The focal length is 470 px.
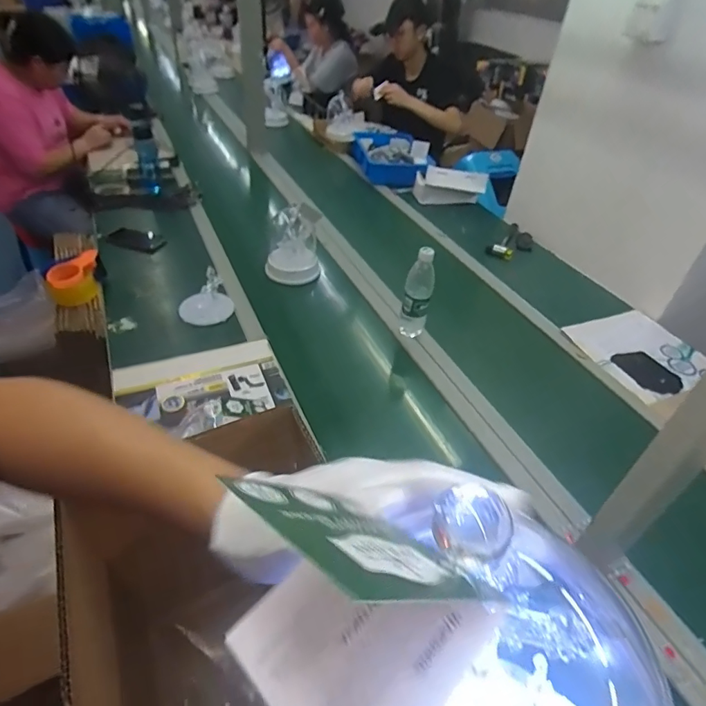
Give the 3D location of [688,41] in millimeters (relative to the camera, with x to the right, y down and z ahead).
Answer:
(918, -852, 1277)

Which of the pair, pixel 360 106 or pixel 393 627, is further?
pixel 360 106

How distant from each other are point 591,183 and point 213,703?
68.93 inches

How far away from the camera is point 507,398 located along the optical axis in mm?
1216

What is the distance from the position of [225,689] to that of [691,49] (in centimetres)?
180.0

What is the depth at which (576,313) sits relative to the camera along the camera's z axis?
4.444ft

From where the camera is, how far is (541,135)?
60.57 inches

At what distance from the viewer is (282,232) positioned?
1.30 m

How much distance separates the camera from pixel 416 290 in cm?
107.9

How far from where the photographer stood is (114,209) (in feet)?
5.36

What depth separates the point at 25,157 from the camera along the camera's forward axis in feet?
5.97

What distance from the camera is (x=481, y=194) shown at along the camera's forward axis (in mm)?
1793

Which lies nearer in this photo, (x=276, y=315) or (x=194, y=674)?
(x=194, y=674)

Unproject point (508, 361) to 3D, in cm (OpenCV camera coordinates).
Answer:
(40.6, 2.3, 121.8)

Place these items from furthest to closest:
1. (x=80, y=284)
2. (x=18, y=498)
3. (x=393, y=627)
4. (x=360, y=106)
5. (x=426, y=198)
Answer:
1. (x=360, y=106)
2. (x=426, y=198)
3. (x=80, y=284)
4. (x=18, y=498)
5. (x=393, y=627)

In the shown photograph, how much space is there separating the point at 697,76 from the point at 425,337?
44.14 inches

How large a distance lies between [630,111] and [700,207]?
392mm

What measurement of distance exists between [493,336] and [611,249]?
0.78 m

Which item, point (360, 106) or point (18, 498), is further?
point (360, 106)

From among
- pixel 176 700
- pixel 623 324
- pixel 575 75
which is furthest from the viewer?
pixel 575 75

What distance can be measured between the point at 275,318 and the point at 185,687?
96.8 cm

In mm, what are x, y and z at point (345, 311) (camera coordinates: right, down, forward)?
(-20, -117, 1298)

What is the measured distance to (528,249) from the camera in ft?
5.01
